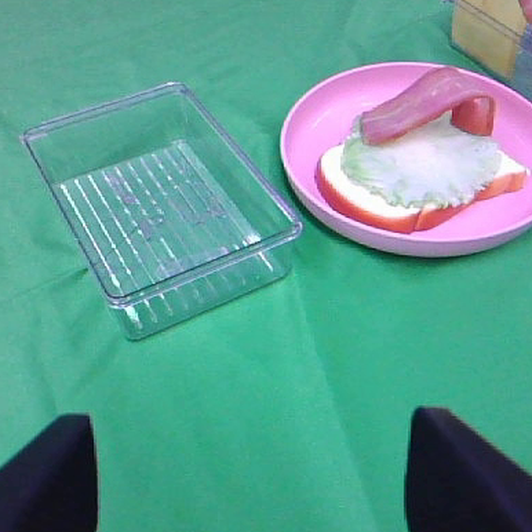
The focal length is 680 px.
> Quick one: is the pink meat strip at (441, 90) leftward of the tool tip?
No.
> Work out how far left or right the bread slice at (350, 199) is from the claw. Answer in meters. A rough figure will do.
That's 0.08 meters to the right.
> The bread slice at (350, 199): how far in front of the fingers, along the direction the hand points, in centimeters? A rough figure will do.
38 centimeters in the pointing direction.
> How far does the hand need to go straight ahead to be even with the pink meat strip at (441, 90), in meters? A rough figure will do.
The pink meat strip at (441, 90) is 0.42 meters ahead.
